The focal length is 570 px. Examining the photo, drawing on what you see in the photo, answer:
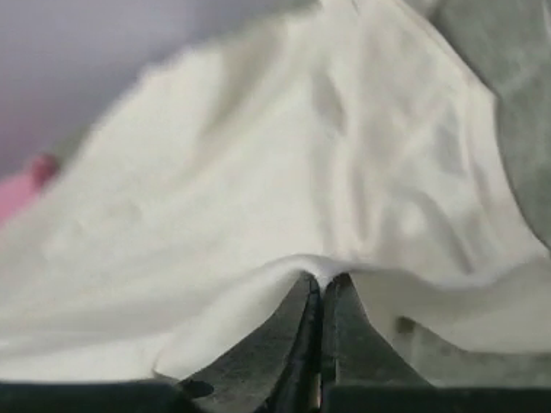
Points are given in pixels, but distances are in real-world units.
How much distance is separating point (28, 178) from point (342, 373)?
77.3cm

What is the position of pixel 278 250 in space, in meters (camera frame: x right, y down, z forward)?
(0.004, 0.040, 0.525)

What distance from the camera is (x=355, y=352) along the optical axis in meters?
0.090

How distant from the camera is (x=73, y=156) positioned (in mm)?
800

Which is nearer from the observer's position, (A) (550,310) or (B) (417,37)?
(A) (550,310)

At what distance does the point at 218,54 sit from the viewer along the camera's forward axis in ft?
1.993

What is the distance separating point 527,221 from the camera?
381mm

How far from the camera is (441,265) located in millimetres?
412

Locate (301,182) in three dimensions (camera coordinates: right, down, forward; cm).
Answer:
(2.5, -2.2, 51.9)

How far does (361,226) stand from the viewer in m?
0.464

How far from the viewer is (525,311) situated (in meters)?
0.363

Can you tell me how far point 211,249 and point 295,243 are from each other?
0.106 meters

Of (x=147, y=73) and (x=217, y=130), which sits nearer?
(x=217, y=130)

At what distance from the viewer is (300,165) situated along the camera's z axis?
0.525m

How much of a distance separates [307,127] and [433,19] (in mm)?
146

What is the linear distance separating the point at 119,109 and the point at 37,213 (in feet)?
0.590

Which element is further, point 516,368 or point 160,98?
point 160,98

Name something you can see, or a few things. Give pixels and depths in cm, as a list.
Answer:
- cream cloth [306, 144]: 52.6 cm
